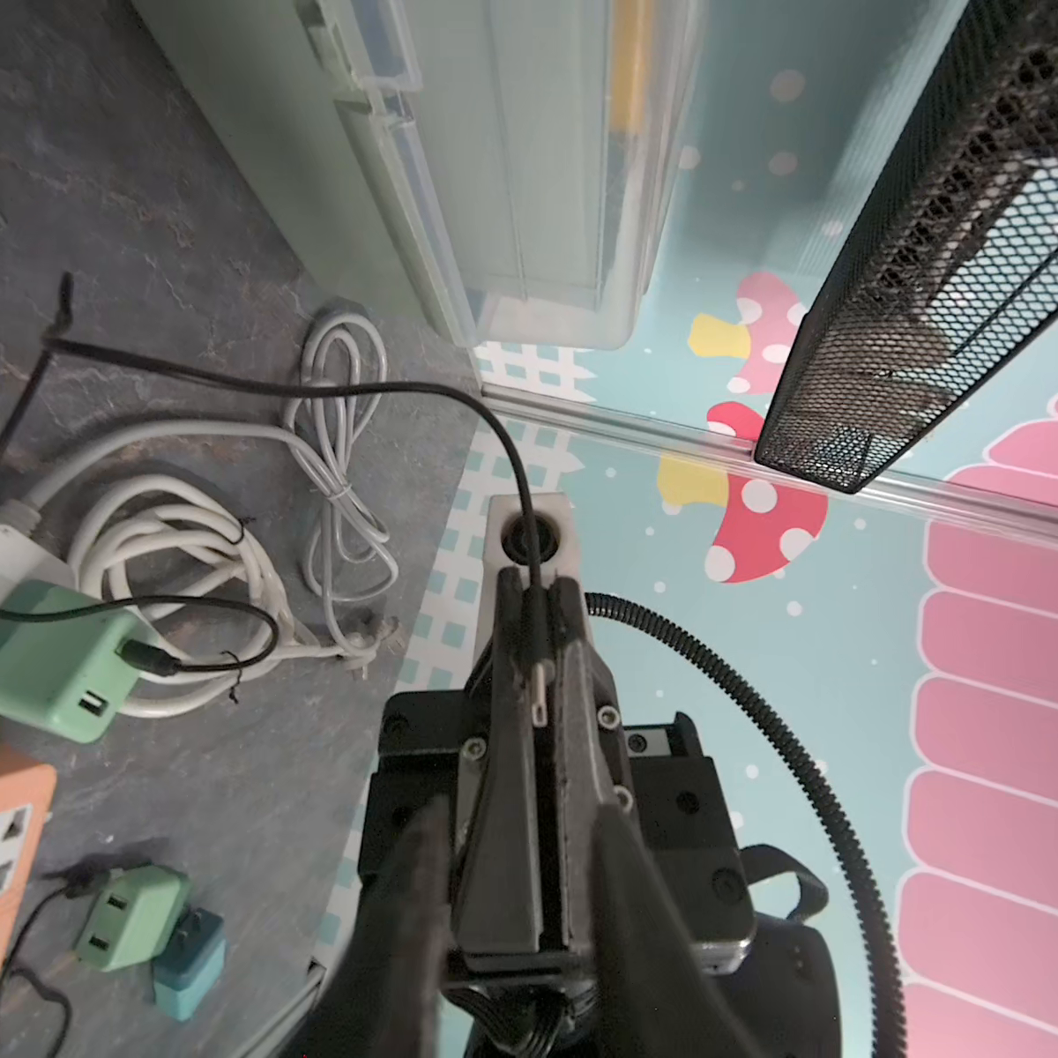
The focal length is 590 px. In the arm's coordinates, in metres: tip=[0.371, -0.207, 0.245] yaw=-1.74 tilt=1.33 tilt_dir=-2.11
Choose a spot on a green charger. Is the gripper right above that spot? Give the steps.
Green charger: pixel (52, 660)
Going straight down, the gripper lands: left of the image
Gap right in the image ~ 0.030 m
Gap up in the image ~ -0.070 m
Image right, in the arm's axes = (cos(yaw), sin(yaw)) = (cos(-1.74), sin(-1.74)) = (-0.168, -0.986)
Image up, in the arm's axes = (-sin(yaw), cos(yaw)) = (0.986, -0.168)
Move = gap right * image right + gap up * image up = 0.030 * (-0.168, -0.986) + (-0.070) * (0.986, -0.168) = (-0.074, -0.018) m
Goal = tip + move = (0.371, -0.207) + (-0.074, -0.018) = (0.297, -0.225) m
Length of the move = sqrt((-0.074)**2 + (-0.018)**2) = 0.076 m
Lined up (within 0.02 m)? 0.076 >= 0.02, so no
